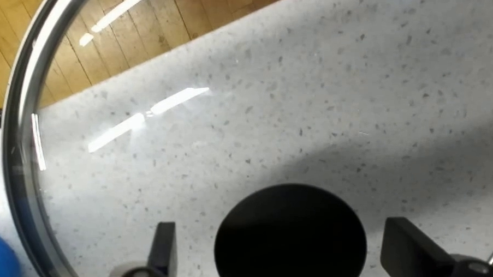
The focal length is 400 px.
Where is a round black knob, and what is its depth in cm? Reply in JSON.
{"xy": [290, 248], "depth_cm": 15.2}
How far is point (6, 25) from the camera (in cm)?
101.4
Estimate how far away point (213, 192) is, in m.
0.217
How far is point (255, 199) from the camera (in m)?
0.147
